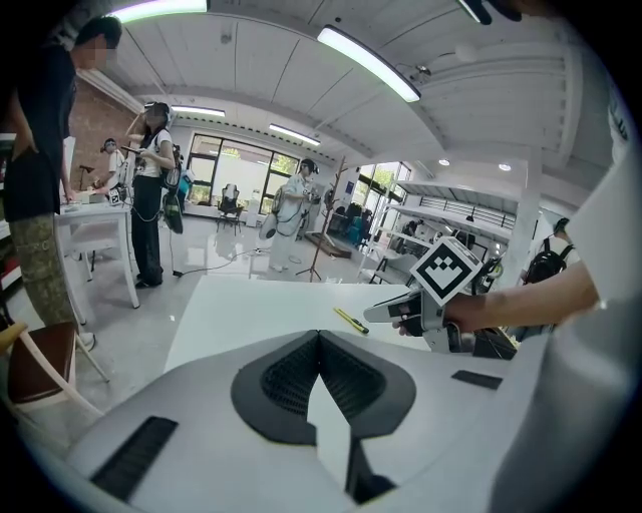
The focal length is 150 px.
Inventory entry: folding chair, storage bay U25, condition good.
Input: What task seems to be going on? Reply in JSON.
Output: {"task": "using hand-held grippers at a white table"}
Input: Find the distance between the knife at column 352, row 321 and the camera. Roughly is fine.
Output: 35 cm
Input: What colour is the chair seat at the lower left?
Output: The chair seat is brown.
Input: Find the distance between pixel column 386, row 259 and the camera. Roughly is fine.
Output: 209 cm
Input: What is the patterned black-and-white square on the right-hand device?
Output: It is a fiducial marker, like an ArUco tag.
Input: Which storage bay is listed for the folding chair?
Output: The folding chair is listed in storage bay U25.
